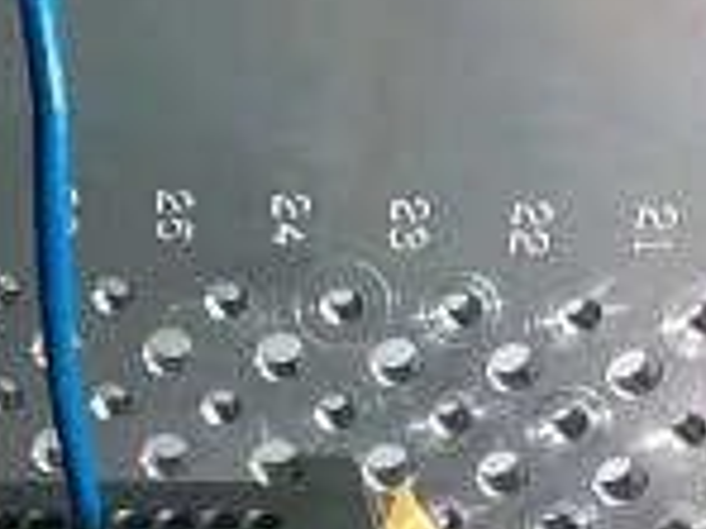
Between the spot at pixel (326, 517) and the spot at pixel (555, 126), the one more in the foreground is the spot at pixel (326, 517).
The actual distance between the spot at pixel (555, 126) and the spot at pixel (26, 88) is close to 3 in.
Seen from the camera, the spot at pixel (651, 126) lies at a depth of 10 in.
